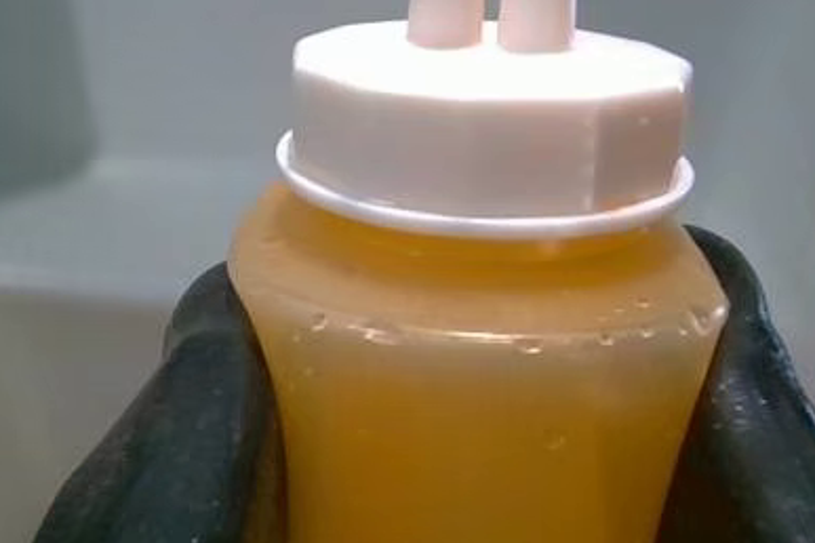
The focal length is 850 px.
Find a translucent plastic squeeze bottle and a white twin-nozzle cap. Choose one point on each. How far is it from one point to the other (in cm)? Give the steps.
Translucent plastic squeeze bottle: at (487, 312), depth ≈ 6.1 cm
White twin-nozzle cap: at (525, 125), depth ≈ 6.0 cm
Gap across the image ≈ 1.4 cm
Depth gap = 6.1 - 6.0 = 0.1 cm
Distance = √(gap across the image² + depth gap²) = √(1.4² + 0.1²) = 1.4 cm
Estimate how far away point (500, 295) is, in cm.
6.2
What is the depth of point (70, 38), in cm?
29.3
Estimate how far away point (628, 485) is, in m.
0.07
